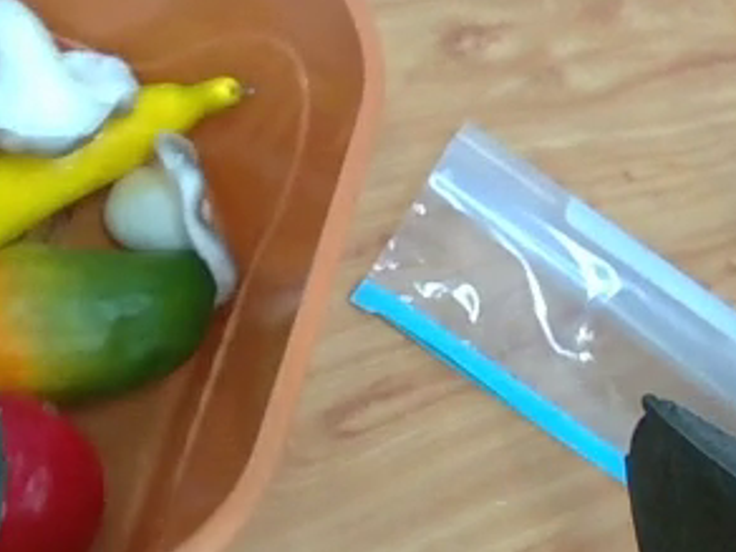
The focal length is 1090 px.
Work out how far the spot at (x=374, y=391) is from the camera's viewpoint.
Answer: Somewhere near 52.4 centimeters.
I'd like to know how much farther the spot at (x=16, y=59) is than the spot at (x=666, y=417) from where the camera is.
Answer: About 28.5 centimeters.
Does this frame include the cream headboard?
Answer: No
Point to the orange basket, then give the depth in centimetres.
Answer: (x=326, y=81), 40.7 centimeters
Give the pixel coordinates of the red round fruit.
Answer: (x=44, y=487)
